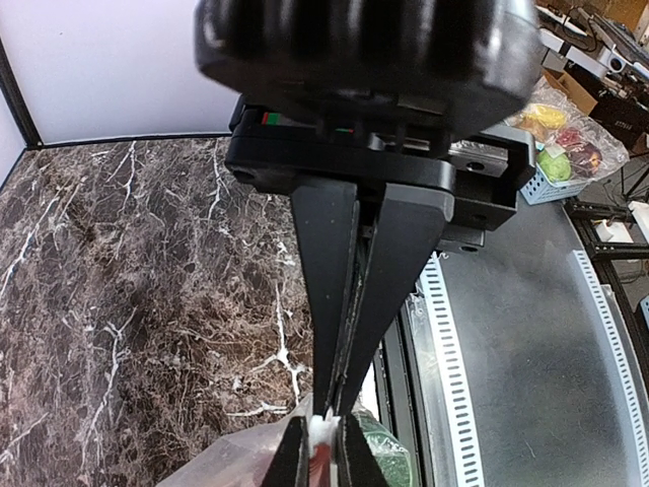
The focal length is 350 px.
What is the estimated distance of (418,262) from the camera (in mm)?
92

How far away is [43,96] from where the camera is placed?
552 millimetres

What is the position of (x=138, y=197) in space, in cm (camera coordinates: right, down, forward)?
(-29.6, -8.0, 52.7)

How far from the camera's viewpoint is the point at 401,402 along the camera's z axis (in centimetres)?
38.9

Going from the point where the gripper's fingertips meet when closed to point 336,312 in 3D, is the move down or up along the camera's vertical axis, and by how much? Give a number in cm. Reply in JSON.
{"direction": "up", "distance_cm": 3.4}

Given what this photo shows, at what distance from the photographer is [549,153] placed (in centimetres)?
56.5

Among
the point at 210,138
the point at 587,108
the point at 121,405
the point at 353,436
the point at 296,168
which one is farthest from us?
the point at 587,108

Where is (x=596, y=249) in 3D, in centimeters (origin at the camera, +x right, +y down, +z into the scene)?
(57.6, 0.8, 55.3)

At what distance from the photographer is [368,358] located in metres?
0.099

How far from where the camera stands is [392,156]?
9.3 centimetres

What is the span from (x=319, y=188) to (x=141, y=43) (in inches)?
24.99

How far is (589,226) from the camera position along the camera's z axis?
2.019ft

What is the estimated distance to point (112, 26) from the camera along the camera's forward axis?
473 mm

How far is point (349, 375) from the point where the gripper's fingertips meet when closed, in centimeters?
1.8

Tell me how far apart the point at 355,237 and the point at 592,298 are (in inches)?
26.10

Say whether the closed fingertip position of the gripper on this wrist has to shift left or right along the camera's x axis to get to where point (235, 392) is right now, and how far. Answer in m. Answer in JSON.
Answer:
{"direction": "left", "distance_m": 0.097}

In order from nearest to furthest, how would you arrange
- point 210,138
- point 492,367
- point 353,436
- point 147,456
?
1. point 353,436
2. point 147,456
3. point 492,367
4. point 210,138

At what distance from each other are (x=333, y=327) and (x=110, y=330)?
1.361 ft

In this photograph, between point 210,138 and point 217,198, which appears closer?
point 217,198

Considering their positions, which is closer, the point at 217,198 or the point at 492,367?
the point at 492,367

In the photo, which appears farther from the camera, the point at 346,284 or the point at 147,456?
the point at 147,456

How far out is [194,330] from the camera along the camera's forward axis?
415 millimetres

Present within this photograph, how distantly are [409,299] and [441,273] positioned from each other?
0.247 ft

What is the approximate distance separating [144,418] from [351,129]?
401mm

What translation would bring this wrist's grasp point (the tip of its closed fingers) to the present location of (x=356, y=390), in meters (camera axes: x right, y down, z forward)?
(0.010, -0.009, 0.010)

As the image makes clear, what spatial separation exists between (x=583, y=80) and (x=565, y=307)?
128.91 inches

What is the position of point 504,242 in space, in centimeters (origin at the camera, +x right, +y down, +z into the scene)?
(33.3, -0.4, 55.3)
